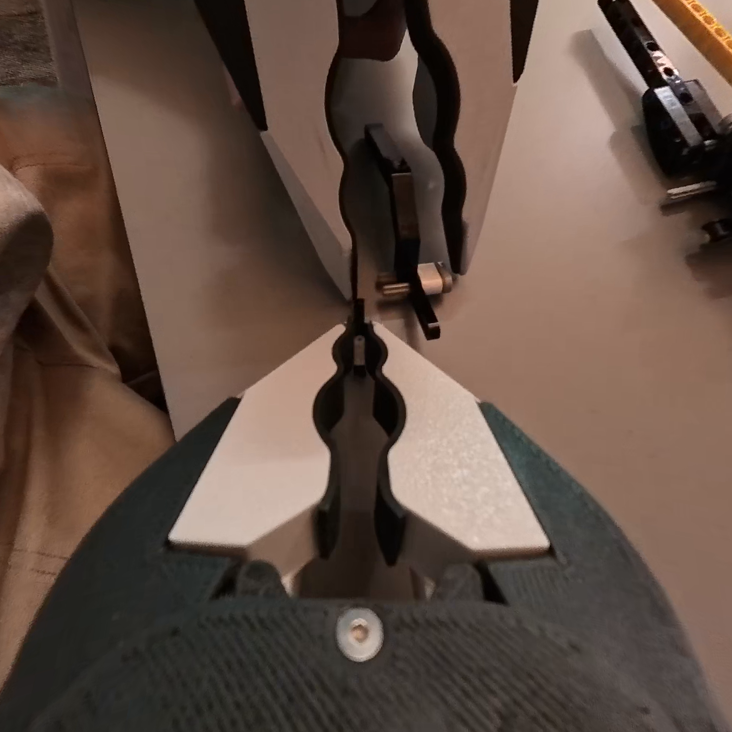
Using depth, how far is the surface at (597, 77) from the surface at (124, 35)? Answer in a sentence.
It's about 9.2 inches.

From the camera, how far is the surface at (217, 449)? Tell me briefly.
Estimated at 3.2 inches.

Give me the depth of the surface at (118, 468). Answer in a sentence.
I'd say 7.2 inches.

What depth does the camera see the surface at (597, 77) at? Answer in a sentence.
I'd estimate 7.9 inches.

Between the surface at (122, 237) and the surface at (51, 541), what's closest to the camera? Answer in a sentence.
The surface at (51, 541) is in front.

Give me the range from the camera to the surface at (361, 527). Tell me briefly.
Around 5.5 inches.

